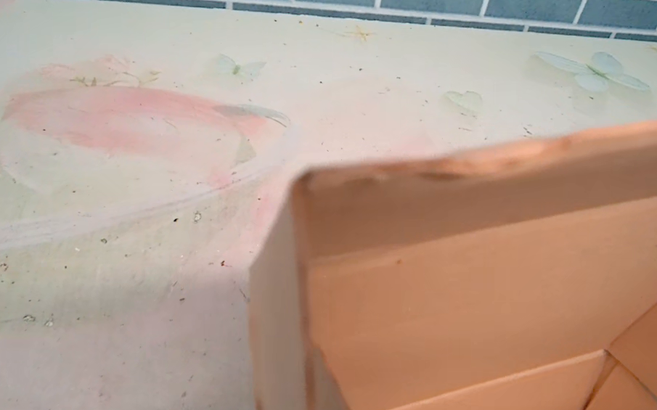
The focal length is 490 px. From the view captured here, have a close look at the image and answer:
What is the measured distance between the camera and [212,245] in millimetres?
264

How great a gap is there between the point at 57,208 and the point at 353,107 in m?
0.204

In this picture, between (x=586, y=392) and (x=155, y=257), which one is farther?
(x=155, y=257)

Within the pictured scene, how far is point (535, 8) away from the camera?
0.569 m

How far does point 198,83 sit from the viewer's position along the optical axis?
369mm

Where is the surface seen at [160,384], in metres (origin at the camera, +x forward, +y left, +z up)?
(0.211, 0.068, -0.068)

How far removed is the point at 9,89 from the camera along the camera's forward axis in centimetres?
33.5

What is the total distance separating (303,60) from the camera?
413 millimetres

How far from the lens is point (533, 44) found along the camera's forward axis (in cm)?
50.6

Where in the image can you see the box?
(510, 314)

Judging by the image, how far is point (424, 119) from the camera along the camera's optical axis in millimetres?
373

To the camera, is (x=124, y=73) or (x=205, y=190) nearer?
(x=205, y=190)

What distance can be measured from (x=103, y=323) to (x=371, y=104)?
235 millimetres

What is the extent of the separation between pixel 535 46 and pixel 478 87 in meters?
0.133

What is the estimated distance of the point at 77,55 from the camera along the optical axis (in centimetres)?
37.5

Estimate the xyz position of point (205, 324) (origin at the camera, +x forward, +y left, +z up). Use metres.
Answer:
(0.232, 0.055, -0.050)

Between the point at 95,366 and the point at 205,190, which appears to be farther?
the point at 205,190

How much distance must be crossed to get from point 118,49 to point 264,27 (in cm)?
12.7
